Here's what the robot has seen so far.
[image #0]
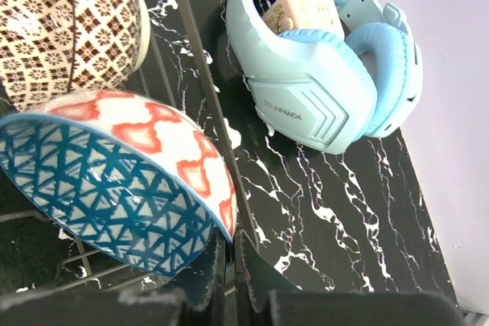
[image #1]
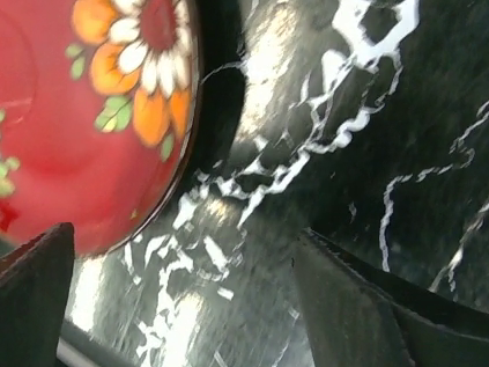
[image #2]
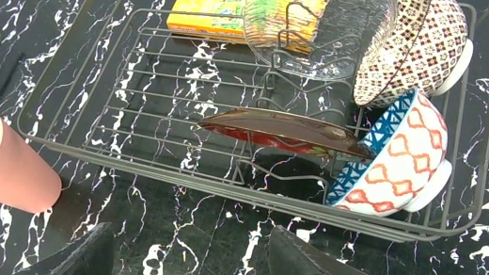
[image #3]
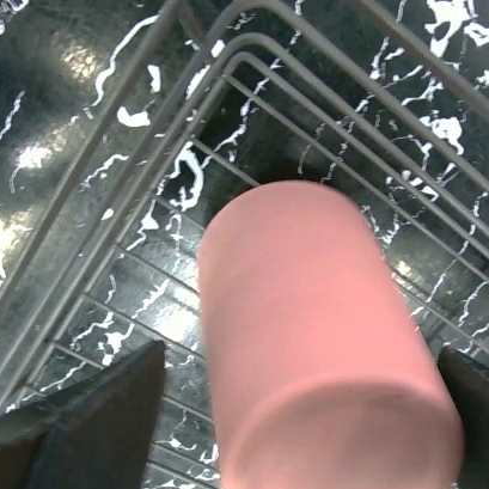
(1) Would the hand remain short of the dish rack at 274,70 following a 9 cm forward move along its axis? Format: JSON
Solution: {"value": true}
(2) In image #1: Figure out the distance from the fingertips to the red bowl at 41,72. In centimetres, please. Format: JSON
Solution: {"value_cm": 9.3}
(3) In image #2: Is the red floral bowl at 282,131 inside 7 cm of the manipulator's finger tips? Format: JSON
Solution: {"value": false}
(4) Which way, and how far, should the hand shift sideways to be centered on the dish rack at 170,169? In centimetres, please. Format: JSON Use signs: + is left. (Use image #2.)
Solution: {"left_cm": 2.3}
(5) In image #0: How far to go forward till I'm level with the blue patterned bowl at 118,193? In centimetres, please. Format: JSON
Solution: {"value_cm": 3.2}
